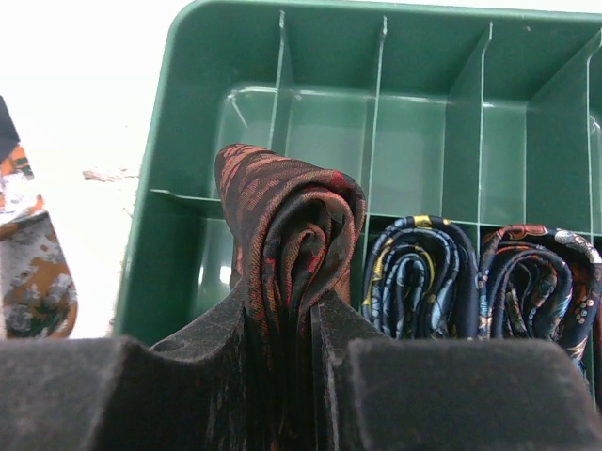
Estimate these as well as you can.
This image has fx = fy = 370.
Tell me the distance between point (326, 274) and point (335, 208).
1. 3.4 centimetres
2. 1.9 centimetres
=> 2
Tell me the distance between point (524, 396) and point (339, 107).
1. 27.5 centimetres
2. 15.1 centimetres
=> 1
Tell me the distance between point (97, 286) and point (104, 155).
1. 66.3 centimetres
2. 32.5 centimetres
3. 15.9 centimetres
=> 3
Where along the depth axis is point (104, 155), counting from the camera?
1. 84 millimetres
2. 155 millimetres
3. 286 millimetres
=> 3
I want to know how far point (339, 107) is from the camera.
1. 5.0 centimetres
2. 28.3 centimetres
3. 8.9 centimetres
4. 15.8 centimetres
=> 2
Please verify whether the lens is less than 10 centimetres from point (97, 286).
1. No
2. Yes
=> 1
